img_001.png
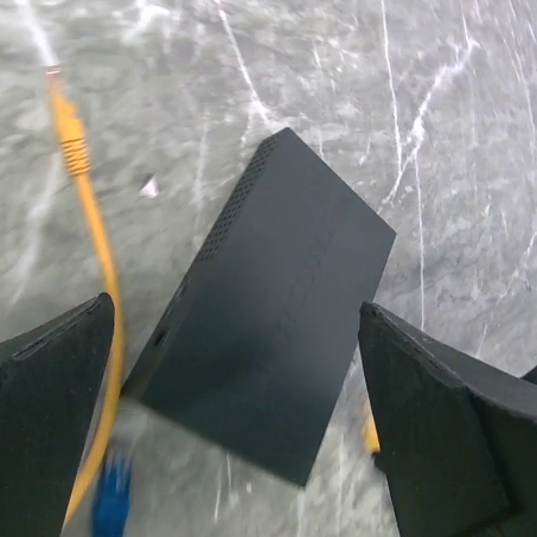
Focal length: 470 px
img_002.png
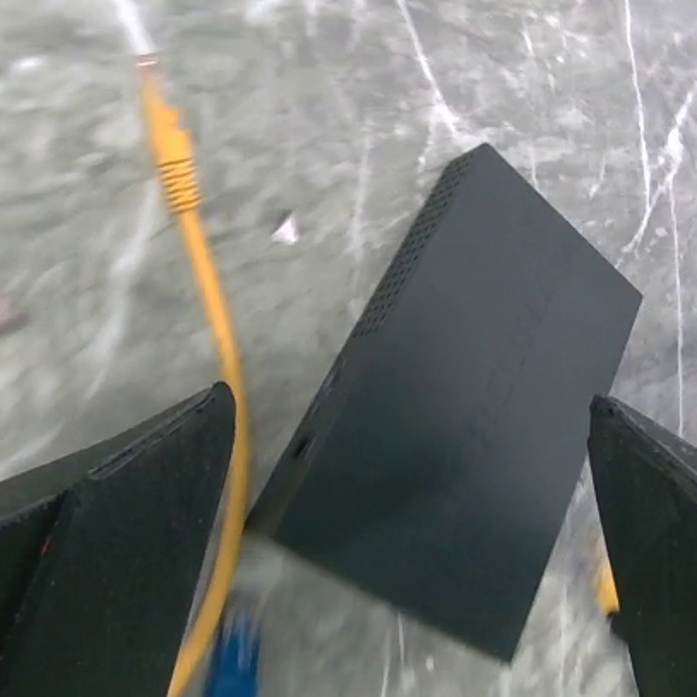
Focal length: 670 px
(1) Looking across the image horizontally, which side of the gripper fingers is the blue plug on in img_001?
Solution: Left
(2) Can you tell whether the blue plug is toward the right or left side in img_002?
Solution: Left
